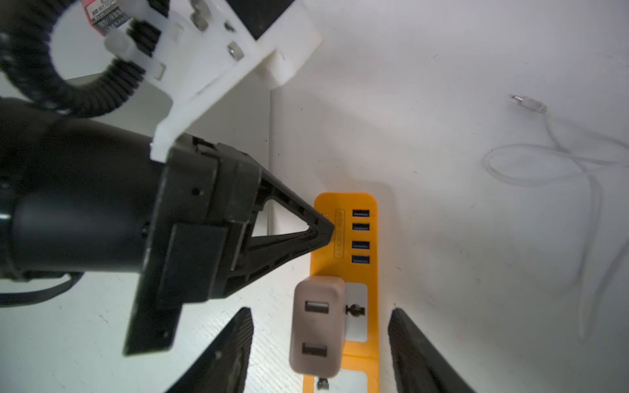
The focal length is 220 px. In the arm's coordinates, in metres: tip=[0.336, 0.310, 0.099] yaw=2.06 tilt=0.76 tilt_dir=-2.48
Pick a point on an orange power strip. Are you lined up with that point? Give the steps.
Orange power strip: at (323, 265)
Where the gripper would land if lowered vertically: (325, 305)
Offset right in the picture ≈ -0.004 m
Offset up in the picture ≈ 0.022 m
Picture right, in the arm's axes = (cos(yaw), sin(yaw)) = (cos(2.06), sin(2.06)) = (-0.470, 0.883)
Picture up, in the arm's axes = (-sin(yaw), cos(yaw)) = (-0.883, -0.470)
Move = offset right * picture right + offset up * picture up = -0.004 * (-0.470, 0.883) + 0.022 * (-0.883, -0.470) = (-0.018, -0.014) m
Target = tip + move = (0.336, 0.310) + (-0.018, -0.014) = (0.318, 0.296) m
Distance to move = sqrt((-0.018)^2 + (-0.014)^2) = 0.023 m
Lined up (within 0.02 m)? 0.023 >= 0.02, so no
